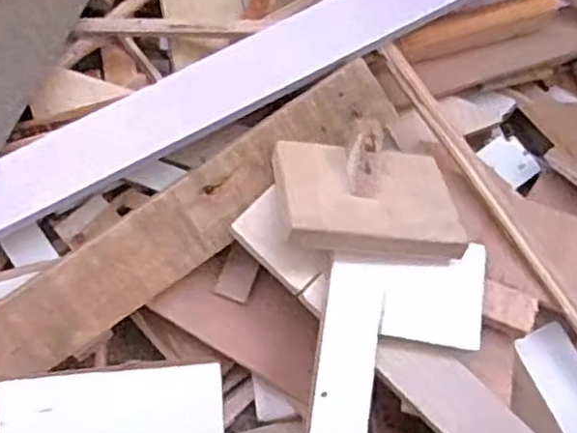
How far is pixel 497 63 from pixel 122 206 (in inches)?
14.14

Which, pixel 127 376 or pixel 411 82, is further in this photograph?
pixel 411 82

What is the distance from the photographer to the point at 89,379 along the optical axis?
0.398 m

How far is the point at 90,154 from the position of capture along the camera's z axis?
0.528 m

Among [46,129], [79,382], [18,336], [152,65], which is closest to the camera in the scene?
[79,382]

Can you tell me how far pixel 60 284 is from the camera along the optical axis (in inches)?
19.39

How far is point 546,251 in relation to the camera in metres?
0.552

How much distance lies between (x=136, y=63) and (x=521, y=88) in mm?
364

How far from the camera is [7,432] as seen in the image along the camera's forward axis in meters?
0.375

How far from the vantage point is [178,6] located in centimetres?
63.7

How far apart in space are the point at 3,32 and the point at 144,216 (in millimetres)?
209

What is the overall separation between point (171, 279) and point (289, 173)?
0.118 m

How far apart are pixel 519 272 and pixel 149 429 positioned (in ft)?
1.010

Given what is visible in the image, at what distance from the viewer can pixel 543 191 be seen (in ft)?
2.001

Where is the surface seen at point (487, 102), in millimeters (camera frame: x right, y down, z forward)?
(180, -103, 655)

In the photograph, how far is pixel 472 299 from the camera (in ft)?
1.665

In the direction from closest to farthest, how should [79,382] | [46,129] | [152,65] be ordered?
[79,382] → [46,129] → [152,65]

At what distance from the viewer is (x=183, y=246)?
0.520 m

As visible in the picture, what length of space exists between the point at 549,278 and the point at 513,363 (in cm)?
7.0

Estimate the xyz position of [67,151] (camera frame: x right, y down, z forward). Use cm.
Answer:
(-16.7, -4.9, 52.3)

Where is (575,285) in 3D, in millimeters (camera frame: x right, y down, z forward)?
(216, 52, 548)
